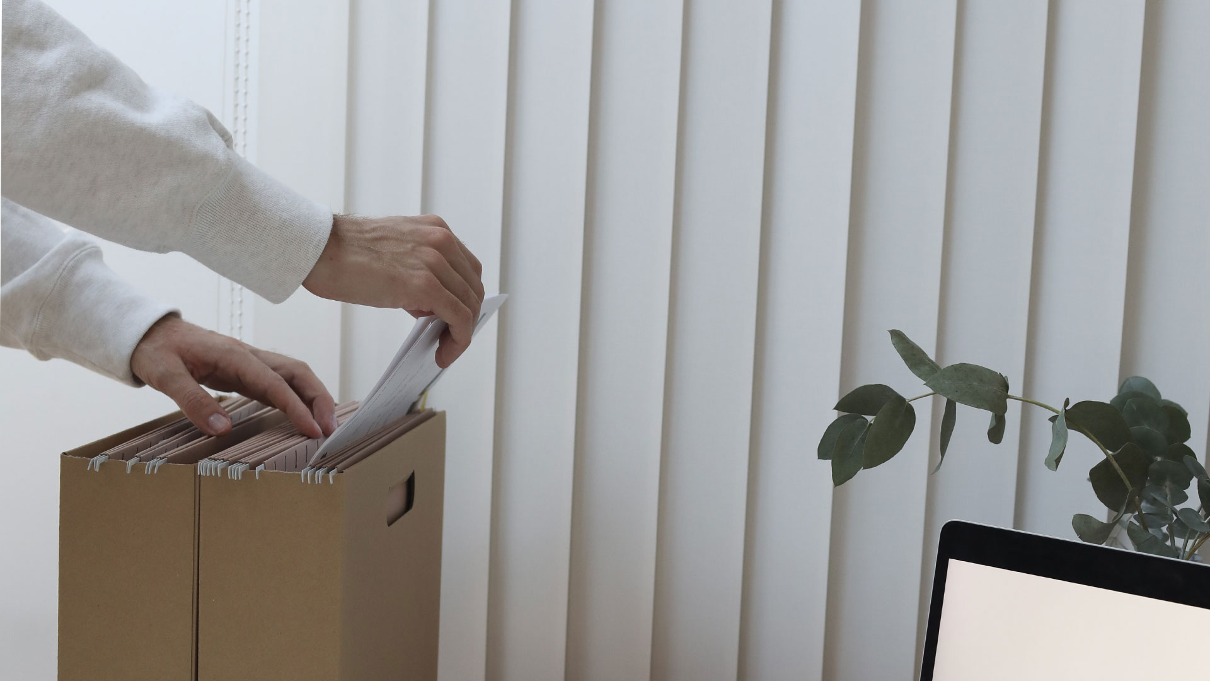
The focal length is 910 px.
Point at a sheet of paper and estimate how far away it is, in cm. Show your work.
Pixel: (402, 381)
Edge pixels: (315, 463), (501, 294)
Span in pixels = √((501 - 315)² + (463 - 294)²) = 251 px
Actual span ≈ 19.0 cm
Distance from the camera = focal length × actual span / span in pixels = 910 × 19.0 / 251 = 68.9 cm
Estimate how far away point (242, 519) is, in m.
0.611
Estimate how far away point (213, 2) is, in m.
0.985
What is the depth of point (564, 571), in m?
1.007
